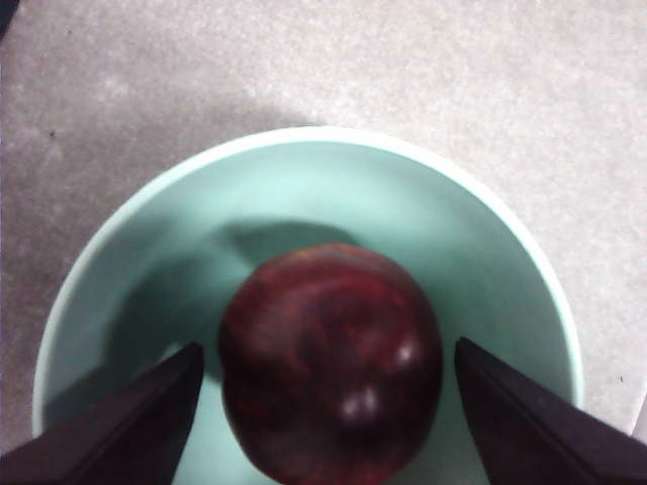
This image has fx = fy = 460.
The side of the gripper that the teal bowl located at (132, 232) is on is the left.
The gripper, to aim squarely at the teal bowl located at (132, 232), must move in the image up.
In this image, the depth of the plum located at (333, 362) is roughly 9.6 centimeters.
